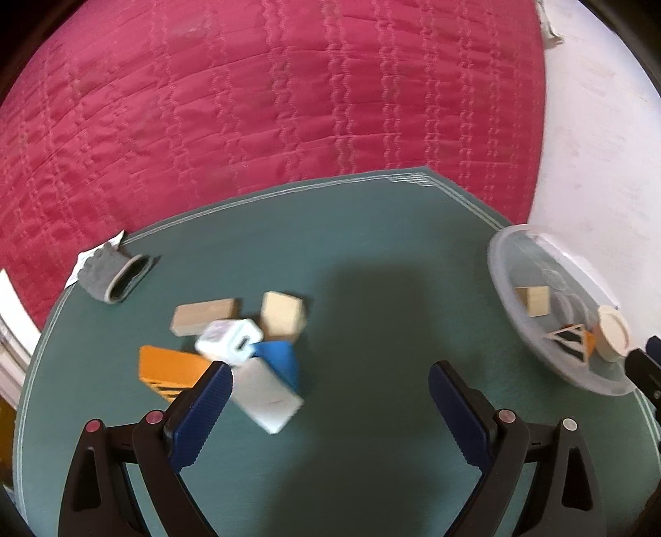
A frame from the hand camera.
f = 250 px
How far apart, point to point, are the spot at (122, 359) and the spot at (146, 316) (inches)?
~2.2 inches
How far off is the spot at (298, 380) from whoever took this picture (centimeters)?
~16.7 centimeters
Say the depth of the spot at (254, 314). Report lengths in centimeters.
~21.5 centimeters
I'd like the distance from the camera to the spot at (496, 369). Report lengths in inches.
~6.1 inches
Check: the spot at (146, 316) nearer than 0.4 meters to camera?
Yes
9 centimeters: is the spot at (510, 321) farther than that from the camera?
Yes
